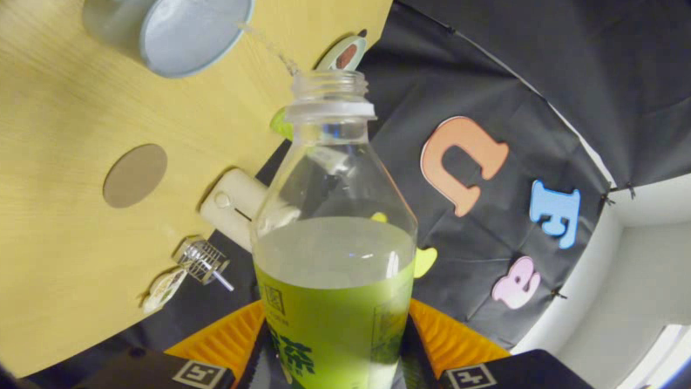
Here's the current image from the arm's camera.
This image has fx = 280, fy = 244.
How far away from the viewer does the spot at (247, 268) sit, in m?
0.802 m from the camera.

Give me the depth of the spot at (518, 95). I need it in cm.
Depth: 82.1 cm.

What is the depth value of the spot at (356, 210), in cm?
Its depth is about 10.0 cm.

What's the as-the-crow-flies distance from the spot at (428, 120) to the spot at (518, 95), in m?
Roughly 0.403 m.

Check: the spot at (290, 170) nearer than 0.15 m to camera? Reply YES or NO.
YES

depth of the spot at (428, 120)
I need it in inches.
Around 32.3 in.

